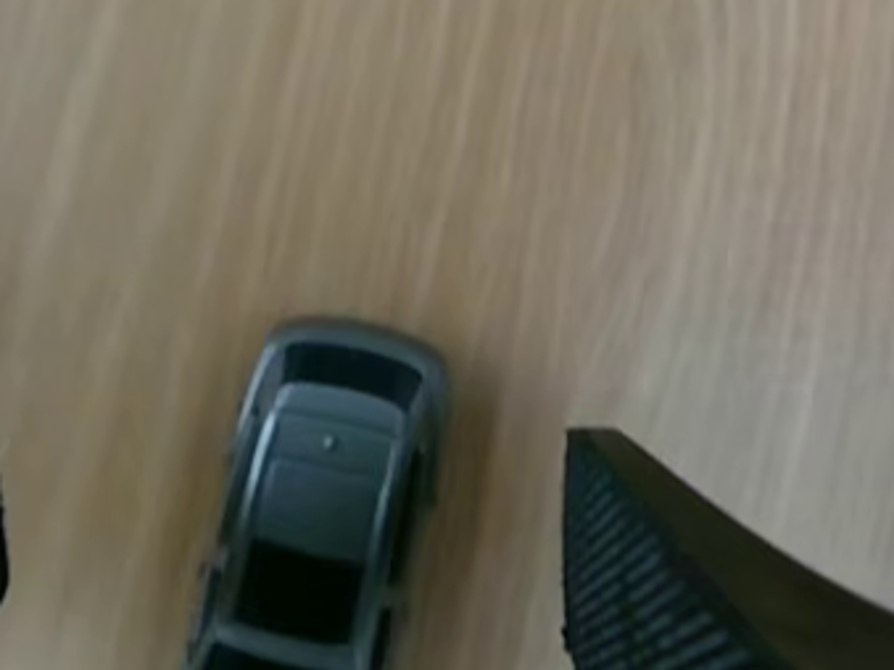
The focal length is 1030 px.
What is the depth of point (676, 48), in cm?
15.1
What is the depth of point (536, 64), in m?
0.150
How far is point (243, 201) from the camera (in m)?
0.146
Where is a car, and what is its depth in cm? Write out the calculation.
Pixel: (333, 457)
Opposite edges: (212, 554), (407, 598)
Size in pixels = sqrt((407 - 212)**2 + (598 - 554)**2) = 200 px
Physical size ~ 2.4 cm
Distance = focal length * physical size / size in pixels = 1030 * 2.4 / 200 = 12.4 cm
